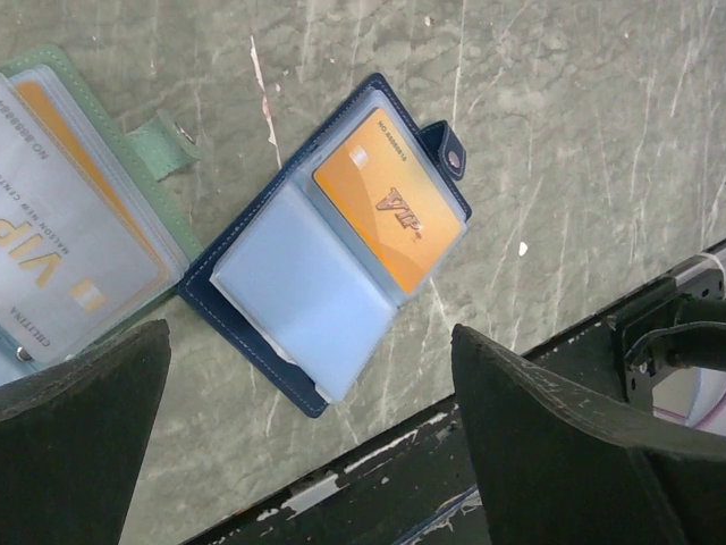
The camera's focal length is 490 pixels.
Input: Work out how far the gripper fingertips are from the card holder seen at (x=295, y=244). (in centimeters)
Output: 8.7
Input: Give the straight-line distance between the orange card seen at (x=374, y=182) and the tool tip. (in centimeters)
Output: 12.5
